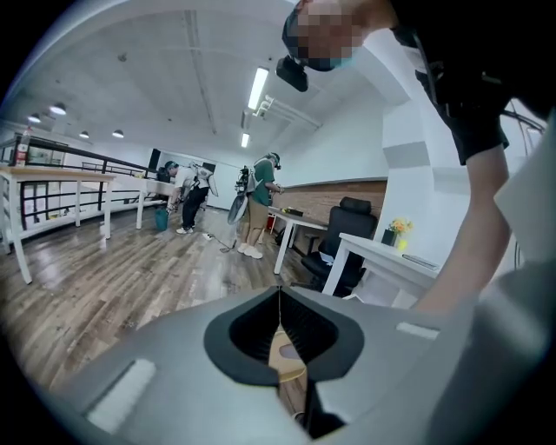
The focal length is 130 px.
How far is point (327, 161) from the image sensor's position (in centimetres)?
203.2

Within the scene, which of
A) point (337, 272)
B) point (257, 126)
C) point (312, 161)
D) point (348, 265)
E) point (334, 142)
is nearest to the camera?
point (337, 272)

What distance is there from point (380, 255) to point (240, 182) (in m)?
1.83

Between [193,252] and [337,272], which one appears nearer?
[337,272]

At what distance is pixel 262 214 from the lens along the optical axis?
1.82m

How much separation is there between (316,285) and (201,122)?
6063 millimetres

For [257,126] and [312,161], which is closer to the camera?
[312,161]

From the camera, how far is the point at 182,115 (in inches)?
127.50

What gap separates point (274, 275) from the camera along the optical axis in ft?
5.00

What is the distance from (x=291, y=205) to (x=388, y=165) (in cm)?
252.3

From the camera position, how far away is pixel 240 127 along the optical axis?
13.575ft

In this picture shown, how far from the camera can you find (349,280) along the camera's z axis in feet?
2.86

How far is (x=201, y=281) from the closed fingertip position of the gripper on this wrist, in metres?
1.27

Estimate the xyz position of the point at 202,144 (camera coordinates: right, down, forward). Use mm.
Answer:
(-3160, -3287, 4652)

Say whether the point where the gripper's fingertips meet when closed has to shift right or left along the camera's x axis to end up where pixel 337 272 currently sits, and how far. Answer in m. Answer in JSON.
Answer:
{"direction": "right", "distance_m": 0.365}

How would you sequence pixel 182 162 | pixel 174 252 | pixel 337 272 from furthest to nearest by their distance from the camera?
1. pixel 182 162
2. pixel 174 252
3. pixel 337 272

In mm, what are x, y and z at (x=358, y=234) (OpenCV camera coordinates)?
(836, 124, 1235)

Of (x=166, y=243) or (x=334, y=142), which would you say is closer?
(x=166, y=243)

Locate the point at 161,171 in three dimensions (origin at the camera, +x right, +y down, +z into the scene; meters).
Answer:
(-2.923, -1.274, 2.539)

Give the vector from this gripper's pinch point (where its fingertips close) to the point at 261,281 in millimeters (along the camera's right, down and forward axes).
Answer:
(-186, 582, 1229)

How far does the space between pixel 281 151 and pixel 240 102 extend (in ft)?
7.55

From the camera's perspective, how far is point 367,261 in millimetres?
600

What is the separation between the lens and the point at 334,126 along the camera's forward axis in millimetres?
1953

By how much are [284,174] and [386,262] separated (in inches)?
151.06

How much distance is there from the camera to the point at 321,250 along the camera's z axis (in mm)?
1422

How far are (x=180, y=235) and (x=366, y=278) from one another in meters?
2.54

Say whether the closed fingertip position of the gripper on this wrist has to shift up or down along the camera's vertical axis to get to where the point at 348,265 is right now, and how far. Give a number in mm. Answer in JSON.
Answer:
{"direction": "down", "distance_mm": 365}
